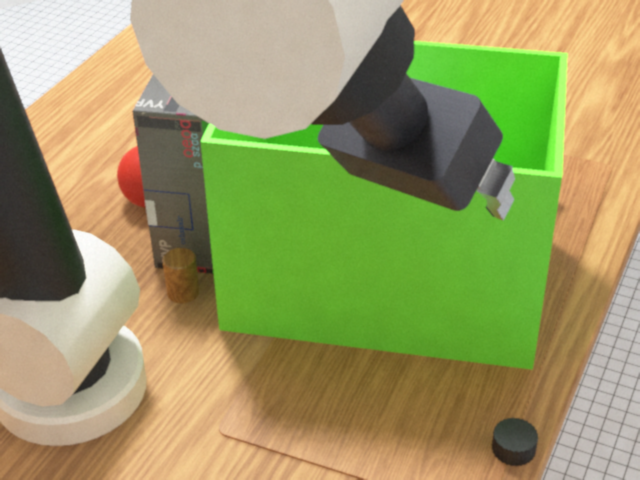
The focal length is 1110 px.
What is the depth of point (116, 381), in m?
0.982
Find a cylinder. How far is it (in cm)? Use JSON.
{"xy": [181, 275], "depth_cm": 108.6}
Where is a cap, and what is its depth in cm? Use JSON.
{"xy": [514, 441], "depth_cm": 93.9}
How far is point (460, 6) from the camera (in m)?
1.588
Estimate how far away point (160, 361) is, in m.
1.049
